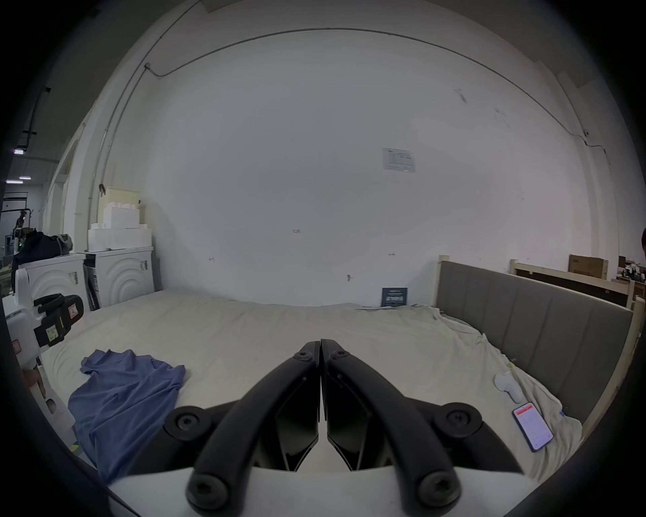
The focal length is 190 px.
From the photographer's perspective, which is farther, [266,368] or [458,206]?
[458,206]

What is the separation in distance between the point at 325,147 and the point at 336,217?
479 millimetres

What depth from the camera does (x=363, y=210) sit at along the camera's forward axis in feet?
3.779

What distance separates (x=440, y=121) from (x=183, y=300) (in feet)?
7.405

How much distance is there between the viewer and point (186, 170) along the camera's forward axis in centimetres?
118.9

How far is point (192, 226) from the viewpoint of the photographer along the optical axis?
1.231 metres

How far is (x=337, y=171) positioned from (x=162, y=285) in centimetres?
173.3

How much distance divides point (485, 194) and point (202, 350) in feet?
6.354

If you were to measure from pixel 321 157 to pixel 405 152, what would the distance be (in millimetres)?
576

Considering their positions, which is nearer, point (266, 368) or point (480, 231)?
point (266, 368)

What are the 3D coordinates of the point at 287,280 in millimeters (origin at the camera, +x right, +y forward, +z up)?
(-231, 1218, -139)

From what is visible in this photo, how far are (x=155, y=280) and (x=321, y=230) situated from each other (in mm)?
1523

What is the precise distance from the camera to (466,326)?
2.153 feet

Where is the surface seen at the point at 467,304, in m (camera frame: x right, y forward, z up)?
(0.686, 0.730, -0.216)

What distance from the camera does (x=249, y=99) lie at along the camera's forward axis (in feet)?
3.610

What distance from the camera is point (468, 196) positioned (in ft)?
3.550

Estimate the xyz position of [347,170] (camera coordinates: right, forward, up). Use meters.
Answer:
(0.155, 1.130, 0.565)

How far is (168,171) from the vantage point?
1202 mm

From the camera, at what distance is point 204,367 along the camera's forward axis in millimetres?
467

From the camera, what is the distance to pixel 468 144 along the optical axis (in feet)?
3.383

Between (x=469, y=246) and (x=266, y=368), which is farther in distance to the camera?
(x=469, y=246)
